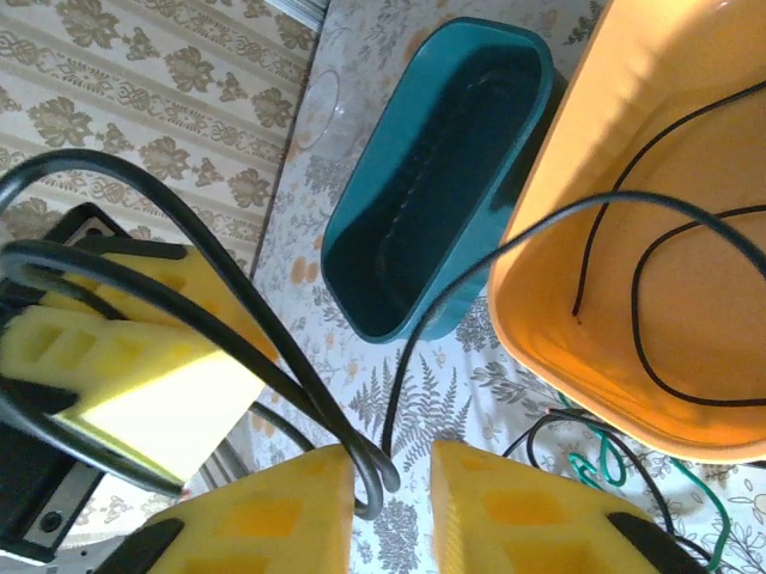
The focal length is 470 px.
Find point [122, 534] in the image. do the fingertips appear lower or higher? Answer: In the image, the fingertips appear higher than point [122, 534].
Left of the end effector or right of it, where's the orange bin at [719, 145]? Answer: Right, that's it.
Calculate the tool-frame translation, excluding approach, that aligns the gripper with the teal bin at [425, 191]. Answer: Shift 3.8 centimetres right and 3.3 centimetres down.
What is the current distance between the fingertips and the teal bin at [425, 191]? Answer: 36.7 centimetres from the fingertips.
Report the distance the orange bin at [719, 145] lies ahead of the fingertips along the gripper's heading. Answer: The orange bin at [719, 145] is 18.8 centimetres ahead.
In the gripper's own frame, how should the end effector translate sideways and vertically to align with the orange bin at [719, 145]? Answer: It's 18.1 centimetres right and 3.5 centimetres up.
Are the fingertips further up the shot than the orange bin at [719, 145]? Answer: No.
